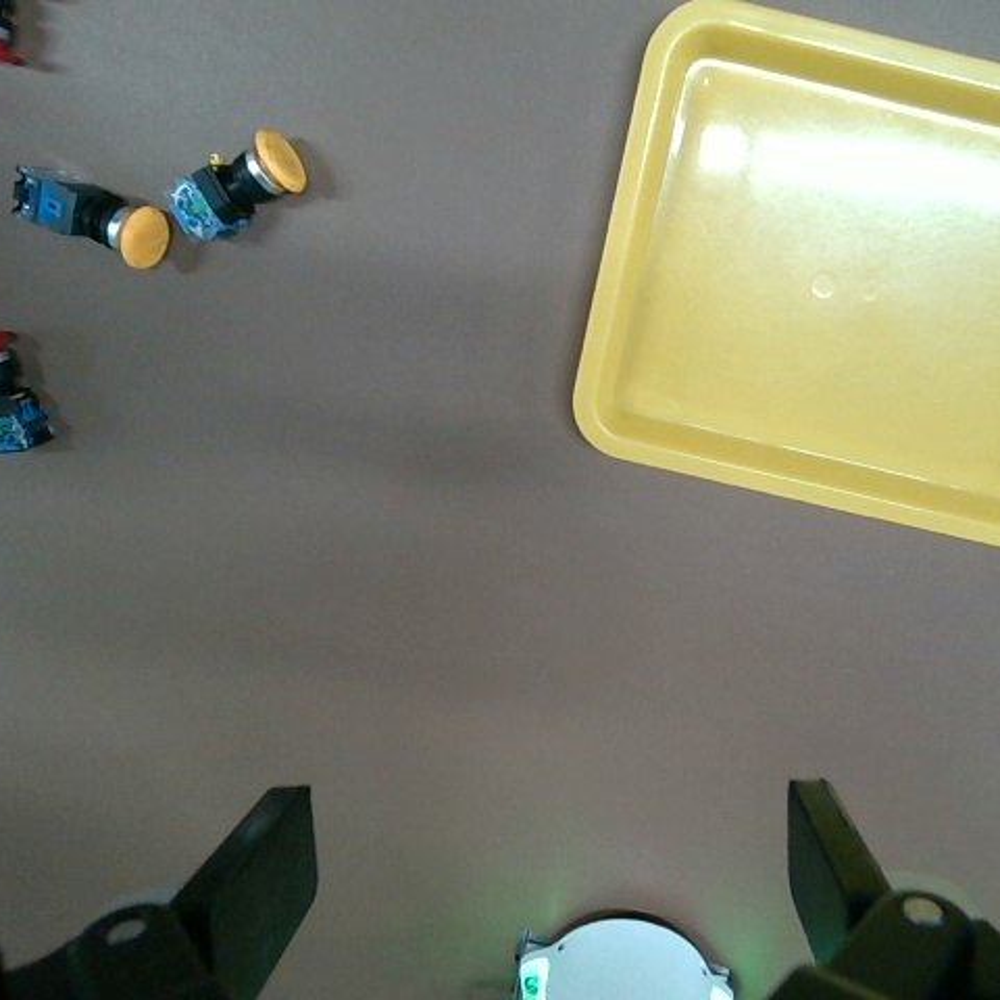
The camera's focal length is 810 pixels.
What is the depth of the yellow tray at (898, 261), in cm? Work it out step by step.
Actual span ≈ 26.2 cm
Edge pixels: (845, 509), (954, 55)
Span in the image = √((954 - 845)² + (509 - 55)²) = 467 px
Distance from the camera = focal length · actual span / span in the image = 810 · 26.2 / 467 = 45.4 cm
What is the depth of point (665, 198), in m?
0.485
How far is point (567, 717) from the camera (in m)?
0.619
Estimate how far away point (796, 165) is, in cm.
47.3
